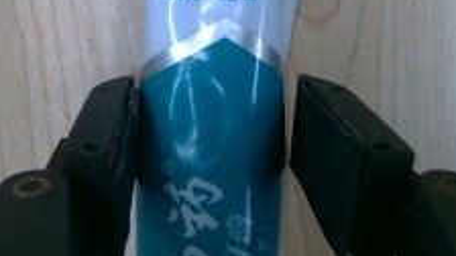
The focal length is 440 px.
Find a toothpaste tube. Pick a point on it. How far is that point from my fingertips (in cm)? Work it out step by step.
Where the fingertips would meet: pixel (207, 116), depth ≈ 11.4 cm
Toothpaste tube: pixel (216, 17), depth ≈ 8.1 cm
Ahead = object depth - fingertip depth = 8.1 - 11.4 = -3.3 cm
Right of the fingertips ≈ -0.1 cm
Down from the fingertips ≈ -2.0 cm
Total distance = √(ahead² + right² + down²) = √((-3.3)² + (-0.1)² + (-2.0)²) = 3.9 cm
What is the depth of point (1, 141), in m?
0.120
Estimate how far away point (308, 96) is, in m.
0.084
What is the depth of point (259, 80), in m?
0.082
